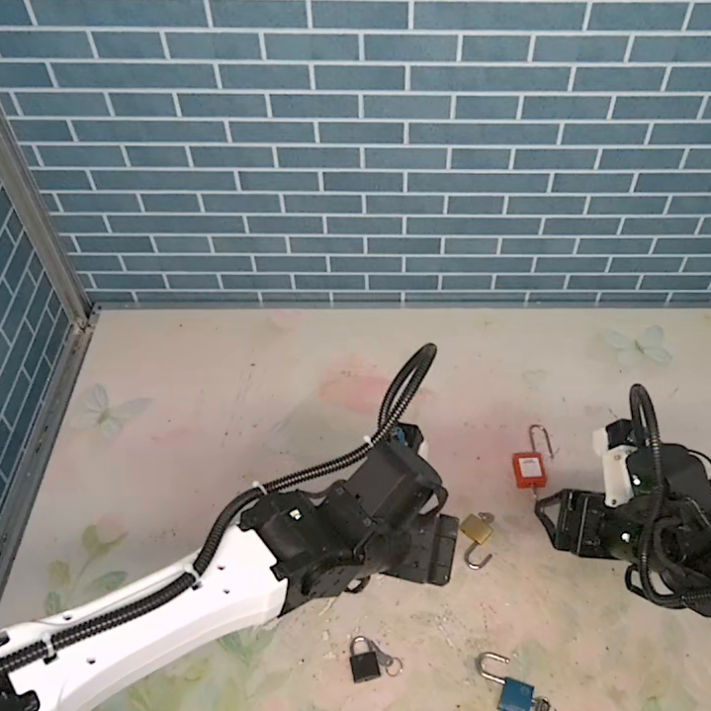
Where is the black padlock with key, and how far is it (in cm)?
(367, 662), 85.5 cm
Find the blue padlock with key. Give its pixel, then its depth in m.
(519, 698), 0.829 m
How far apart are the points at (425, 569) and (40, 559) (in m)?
0.557
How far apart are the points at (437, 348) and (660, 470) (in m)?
0.220
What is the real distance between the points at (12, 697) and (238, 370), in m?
0.759
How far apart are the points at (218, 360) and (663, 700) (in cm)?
78.5
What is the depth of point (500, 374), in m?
1.158
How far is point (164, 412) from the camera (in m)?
1.095
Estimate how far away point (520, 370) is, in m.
1.152
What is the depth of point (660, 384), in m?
1.151
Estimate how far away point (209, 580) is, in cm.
49.9
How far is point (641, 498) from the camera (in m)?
0.667
